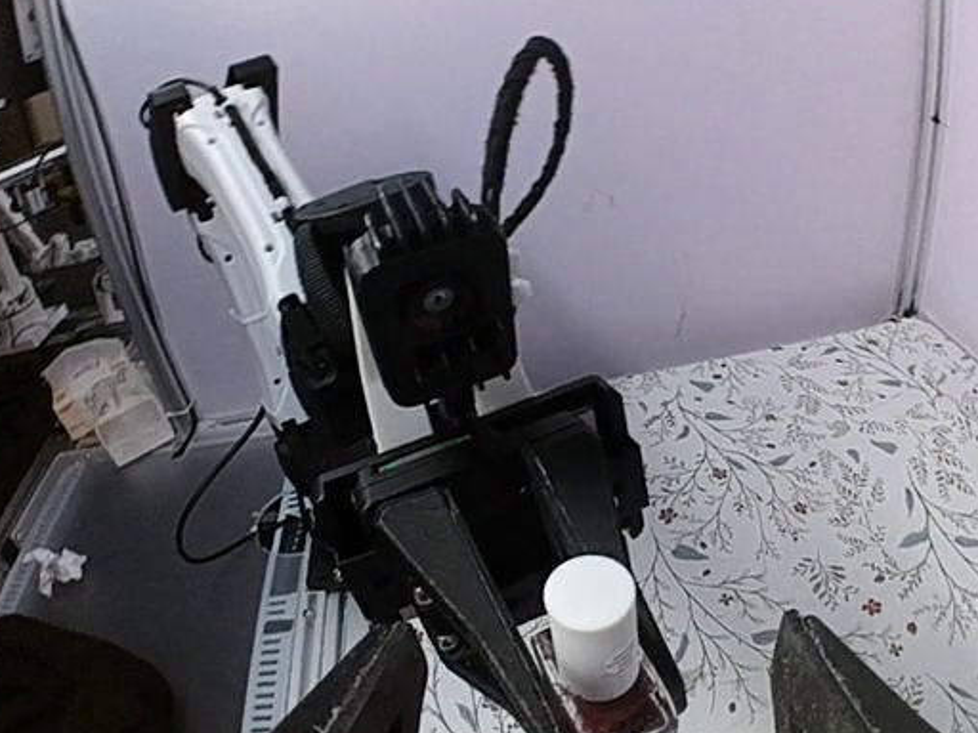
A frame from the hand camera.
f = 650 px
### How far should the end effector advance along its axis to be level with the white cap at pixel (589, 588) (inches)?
0.5 in from the fingertips.

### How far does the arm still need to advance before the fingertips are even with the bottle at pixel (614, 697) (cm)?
Around 1.2 cm to go.

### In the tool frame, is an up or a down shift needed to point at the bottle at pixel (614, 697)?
Shift down.

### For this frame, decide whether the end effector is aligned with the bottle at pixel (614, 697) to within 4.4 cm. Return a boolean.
True

